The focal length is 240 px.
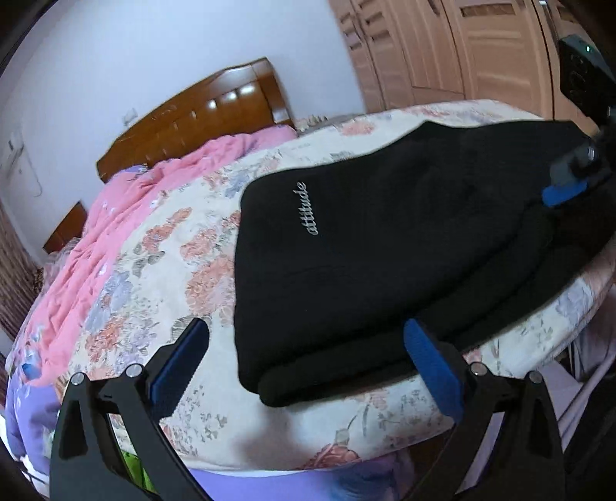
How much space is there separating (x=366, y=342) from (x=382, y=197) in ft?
0.398

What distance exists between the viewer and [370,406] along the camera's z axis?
11.1cm

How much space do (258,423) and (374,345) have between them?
0.294ft

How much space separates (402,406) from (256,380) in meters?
0.084

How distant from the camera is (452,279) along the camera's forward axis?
112 mm

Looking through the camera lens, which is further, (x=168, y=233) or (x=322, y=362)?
(x=168, y=233)

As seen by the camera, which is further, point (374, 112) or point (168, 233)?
point (374, 112)

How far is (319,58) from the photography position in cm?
136.4

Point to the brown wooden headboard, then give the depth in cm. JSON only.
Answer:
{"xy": [200, 115], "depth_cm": 142.2}

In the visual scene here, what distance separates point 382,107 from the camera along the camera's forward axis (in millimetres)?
1347

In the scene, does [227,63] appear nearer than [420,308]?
No

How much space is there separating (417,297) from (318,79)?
194.0cm

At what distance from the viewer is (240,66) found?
1.288 m

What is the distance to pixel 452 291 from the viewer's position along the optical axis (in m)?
0.115

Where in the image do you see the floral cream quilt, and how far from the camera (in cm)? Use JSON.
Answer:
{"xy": [161, 269], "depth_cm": 29.5}

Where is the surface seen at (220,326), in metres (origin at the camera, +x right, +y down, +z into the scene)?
(-0.075, 0.063, 0.190)

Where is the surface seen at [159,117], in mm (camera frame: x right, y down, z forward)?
(-1174, -1079, 1387)

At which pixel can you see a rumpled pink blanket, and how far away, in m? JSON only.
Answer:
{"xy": [127, 200], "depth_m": 0.959}

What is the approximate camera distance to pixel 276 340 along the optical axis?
117 mm

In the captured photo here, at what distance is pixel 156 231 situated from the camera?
1.355 ft
